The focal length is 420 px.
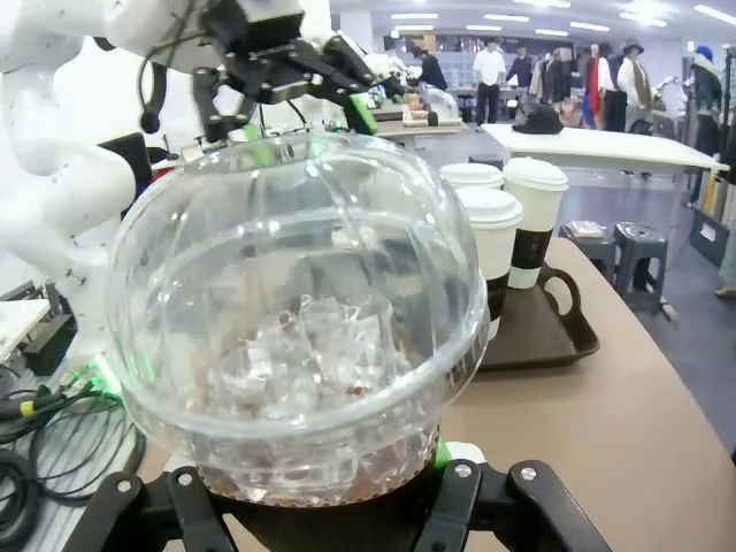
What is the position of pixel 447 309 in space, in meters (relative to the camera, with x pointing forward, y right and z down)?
(0.088, 0.017, 0.005)

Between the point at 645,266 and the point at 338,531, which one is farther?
the point at 645,266

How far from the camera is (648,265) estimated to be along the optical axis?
72.00 inches

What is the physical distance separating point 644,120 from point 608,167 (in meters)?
3.41

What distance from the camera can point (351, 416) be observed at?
0.245ft

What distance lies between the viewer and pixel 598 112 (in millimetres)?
4405

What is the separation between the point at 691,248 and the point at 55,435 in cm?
358.4

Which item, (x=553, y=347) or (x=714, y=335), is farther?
(x=714, y=335)

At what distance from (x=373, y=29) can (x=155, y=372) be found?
18.464ft

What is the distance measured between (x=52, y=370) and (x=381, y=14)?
5.33 m

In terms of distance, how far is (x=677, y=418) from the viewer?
0.33 metres

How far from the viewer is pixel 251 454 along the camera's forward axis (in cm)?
7.4

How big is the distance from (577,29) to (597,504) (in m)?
5.94

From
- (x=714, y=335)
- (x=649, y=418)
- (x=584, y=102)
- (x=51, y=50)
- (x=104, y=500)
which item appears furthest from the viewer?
(x=584, y=102)

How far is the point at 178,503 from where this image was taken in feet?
0.27

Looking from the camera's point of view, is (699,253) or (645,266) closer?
(645,266)

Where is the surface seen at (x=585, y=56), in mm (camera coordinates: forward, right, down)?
(4475, 2927, -3091)

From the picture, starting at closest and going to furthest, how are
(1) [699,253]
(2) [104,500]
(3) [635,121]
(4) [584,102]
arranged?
(2) [104,500] → (1) [699,253] → (3) [635,121] → (4) [584,102]

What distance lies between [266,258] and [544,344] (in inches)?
17.83

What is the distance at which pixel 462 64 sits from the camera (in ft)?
15.66

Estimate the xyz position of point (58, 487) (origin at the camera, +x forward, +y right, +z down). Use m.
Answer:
(0.454, -0.475, 0.307)

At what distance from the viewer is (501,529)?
8.7cm

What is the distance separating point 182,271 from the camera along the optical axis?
0.08 metres
